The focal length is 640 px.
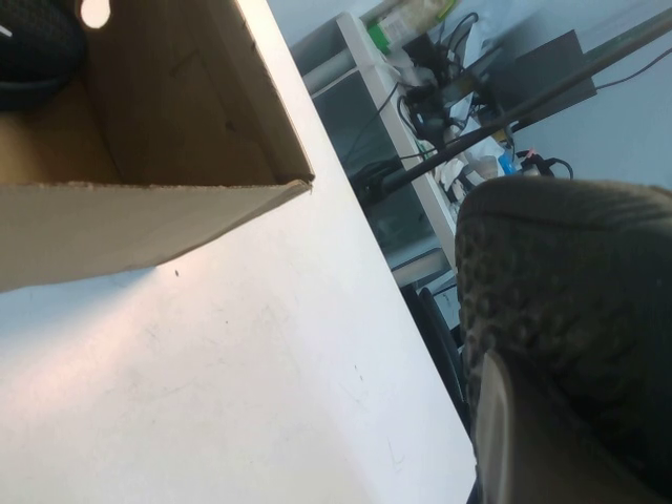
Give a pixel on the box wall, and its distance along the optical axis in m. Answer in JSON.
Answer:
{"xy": [158, 114], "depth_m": 0.399}

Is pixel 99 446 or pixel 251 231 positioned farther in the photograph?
pixel 251 231

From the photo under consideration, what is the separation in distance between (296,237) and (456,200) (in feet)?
2.381

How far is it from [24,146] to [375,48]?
1.044m

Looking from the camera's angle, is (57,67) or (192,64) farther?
(192,64)

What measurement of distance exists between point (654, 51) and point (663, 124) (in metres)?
0.243

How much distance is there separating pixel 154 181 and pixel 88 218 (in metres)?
0.173

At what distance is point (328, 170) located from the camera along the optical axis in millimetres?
755

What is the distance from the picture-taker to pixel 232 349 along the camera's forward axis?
0.449m

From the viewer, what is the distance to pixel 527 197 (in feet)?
0.418

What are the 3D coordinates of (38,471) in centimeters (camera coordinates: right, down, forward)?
(-13.2, 9.2, 28.9)

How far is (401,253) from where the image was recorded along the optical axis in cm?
198.5

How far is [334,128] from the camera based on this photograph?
4.412 feet

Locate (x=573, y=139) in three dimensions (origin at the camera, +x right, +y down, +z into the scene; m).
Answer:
(0.867, -0.457, 2.303)

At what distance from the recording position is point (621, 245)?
0.339 feet

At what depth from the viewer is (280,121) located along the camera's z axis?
36.6cm

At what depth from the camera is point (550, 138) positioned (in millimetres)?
2327

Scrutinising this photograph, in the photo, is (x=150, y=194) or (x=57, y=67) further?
(x=57, y=67)
